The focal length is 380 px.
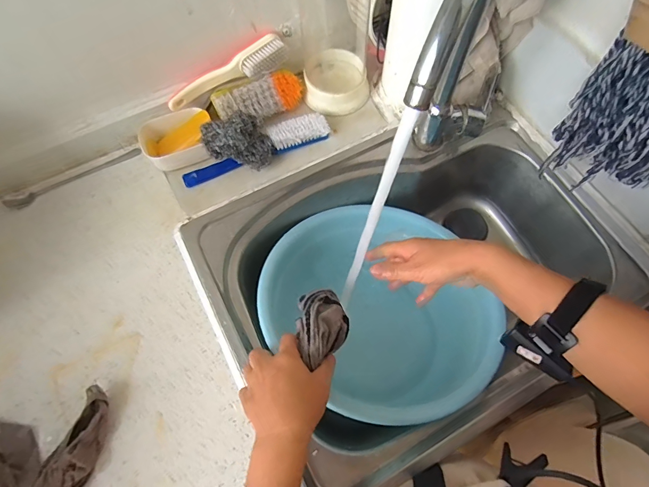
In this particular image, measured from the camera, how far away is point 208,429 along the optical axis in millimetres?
456

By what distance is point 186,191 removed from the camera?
1.898 feet

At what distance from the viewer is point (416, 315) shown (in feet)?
2.133

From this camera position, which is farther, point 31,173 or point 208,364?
point 31,173

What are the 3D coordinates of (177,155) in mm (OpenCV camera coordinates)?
(-214, -128, 565)

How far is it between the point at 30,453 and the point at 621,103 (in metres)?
0.759

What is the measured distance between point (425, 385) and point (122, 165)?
57.1 centimetres

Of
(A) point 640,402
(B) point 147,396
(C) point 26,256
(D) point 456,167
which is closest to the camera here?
(A) point 640,402

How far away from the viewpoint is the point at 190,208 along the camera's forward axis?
57.0 cm

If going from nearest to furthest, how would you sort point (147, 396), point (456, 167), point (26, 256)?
1. point (147, 396)
2. point (26, 256)
3. point (456, 167)

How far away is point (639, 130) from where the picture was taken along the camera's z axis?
38.2cm

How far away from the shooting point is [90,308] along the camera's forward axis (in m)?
0.515

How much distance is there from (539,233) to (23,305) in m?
0.783

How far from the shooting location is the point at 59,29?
46.8 cm

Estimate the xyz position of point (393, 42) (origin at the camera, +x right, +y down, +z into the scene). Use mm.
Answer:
(100, -290, 548)

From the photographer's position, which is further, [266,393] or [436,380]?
[436,380]

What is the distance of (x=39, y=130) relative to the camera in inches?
21.79

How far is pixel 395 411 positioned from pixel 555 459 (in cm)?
40.0

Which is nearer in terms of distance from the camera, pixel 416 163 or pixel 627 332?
pixel 627 332

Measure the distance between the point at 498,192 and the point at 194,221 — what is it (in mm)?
522

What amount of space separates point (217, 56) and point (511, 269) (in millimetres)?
510

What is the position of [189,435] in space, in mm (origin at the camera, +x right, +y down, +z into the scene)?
(-158, 225, 454)

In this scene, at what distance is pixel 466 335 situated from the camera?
0.589 meters
